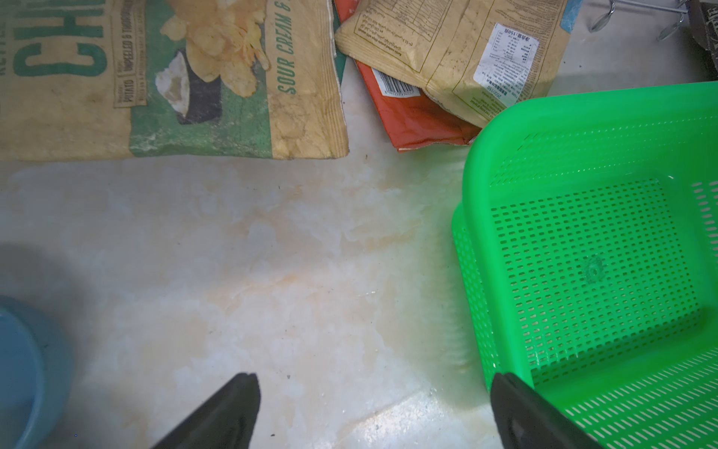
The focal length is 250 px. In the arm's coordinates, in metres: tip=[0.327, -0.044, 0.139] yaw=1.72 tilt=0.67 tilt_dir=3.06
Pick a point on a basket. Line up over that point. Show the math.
Basket: pixel (582, 253)
Spot straight below the gripper: (340, 326)
Error right in the picture ≈ 0.257 m
Error up in the picture ≈ 0.064 m
Picture right, in the arm's axes = (cos(yaw), sin(yaw)) = (cos(1.72), sin(1.72)) = (-0.149, 0.989)
Picture up, in the arm's axes = (-sin(yaw), cos(yaw)) = (-0.989, -0.149)
Move = error right · picture right + error up · picture up = 0.257 · (-0.149, 0.989) + 0.064 · (-0.989, -0.149) = (-0.102, 0.245) m
Target = tip + move = (0.327, -0.044) + (-0.102, 0.245) = (0.225, 0.201) m
Distance to move = √((-0.102)² + 0.245²) = 0.265 m
Lined up to begin with (within 0.02 m)? 0.265 ≥ 0.02, so no
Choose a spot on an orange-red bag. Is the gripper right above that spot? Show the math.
Orange-red bag: pixel (419, 120)
Spot straight below the gripper: (340, 326)
Error right in the picture ≈ 0.071 m
Error up in the picture ≈ 0.176 m
Picture right, in the arm's axes = (cos(yaw), sin(yaw)) = (cos(1.72), sin(1.72)) = (-0.149, 0.989)
Picture up, in the arm's axes = (-sin(yaw), cos(yaw)) = (-0.989, -0.149)
Move = error right · picture right + error up · picture up = 0.071 · (-0.149, 0.989) + 0.176 · (-0.989, -0.149) = (-0.185, 0.044) m
Target = tip + move = (0.327, -0.044) + (-0.185, 0.044) = (0.142, 0.000) m
Distance to move = √((-0.185)² + 0.044²) = 0.190 m
Lined up (within 0.02 m)? 0.190 ≥ 0.02, so no
